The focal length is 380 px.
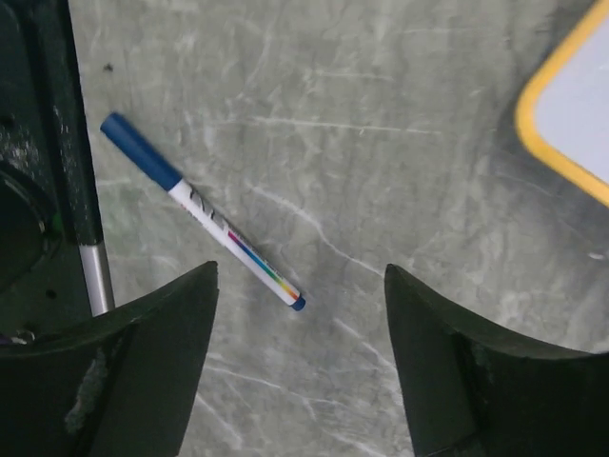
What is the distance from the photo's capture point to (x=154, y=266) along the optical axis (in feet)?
0.718

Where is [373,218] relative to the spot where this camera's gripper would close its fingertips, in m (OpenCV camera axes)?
(0.038, -0.023, 0.052)

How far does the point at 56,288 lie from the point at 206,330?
13.5 centimetres

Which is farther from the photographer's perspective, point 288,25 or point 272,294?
point 272,294

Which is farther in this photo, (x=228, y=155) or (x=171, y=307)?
(x=228, y=155)

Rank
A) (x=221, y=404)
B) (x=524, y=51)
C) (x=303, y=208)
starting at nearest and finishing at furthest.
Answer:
(x=524, y=51) → (x=303, y=208) → (x=221, y=404)

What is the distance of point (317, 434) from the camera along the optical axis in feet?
0.992

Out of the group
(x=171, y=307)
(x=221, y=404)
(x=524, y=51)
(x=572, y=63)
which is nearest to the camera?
(x=171, y=307)

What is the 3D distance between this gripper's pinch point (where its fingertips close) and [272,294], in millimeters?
85

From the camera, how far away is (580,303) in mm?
229

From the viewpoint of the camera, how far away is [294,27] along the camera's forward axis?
0.511ft

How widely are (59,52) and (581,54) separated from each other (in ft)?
0.687

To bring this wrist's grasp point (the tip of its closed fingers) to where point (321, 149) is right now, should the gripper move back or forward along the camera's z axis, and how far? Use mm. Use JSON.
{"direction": "forward", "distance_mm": 33}

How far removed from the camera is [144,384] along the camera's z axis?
3.48 inches

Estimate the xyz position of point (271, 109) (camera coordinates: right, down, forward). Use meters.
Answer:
(-0.019, -0.054, 0.173)

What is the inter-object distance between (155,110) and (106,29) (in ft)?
0.121

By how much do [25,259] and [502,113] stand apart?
24.0cm

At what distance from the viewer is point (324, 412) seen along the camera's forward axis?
0.288 meters

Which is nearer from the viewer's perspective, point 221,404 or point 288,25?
point 288,25

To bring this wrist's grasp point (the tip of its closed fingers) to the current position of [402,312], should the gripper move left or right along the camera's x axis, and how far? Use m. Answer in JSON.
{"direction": "right", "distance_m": 0.034}

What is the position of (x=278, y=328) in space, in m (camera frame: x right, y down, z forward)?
(-0.022, 0.066, 0.243)

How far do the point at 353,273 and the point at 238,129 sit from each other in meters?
0.103

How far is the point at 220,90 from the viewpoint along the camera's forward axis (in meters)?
0.169

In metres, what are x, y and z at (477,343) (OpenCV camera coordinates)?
(0.032, 0.022, 0.072)

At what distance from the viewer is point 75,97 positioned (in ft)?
0.557

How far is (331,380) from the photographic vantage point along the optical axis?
26.8 centimetres

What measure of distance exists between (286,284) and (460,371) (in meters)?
0.155
